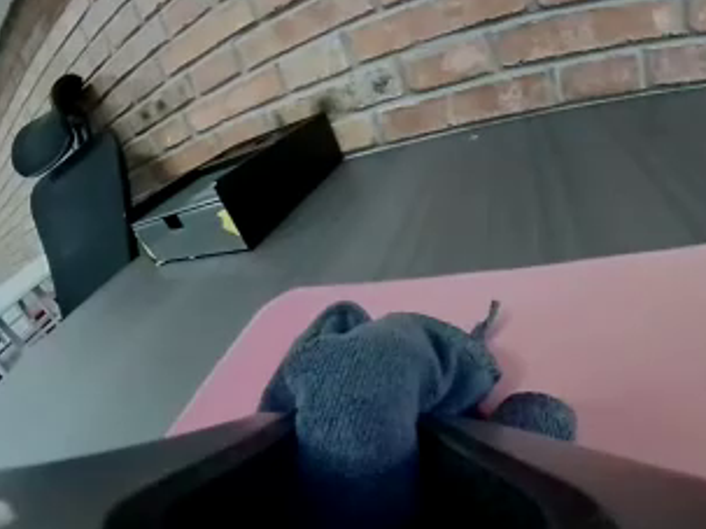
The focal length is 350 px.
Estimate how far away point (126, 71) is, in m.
0.60
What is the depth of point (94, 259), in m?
0.67
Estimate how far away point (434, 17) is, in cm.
39.2
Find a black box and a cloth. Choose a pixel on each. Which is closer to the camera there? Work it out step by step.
Black box: pixel (231, 201), depth ≈ 34.2 cm
Cloth: pixel (376, 388), depth ≈ 9.4 cm
Depths: 9.4 < 34.2
Closer to the camera: cloth
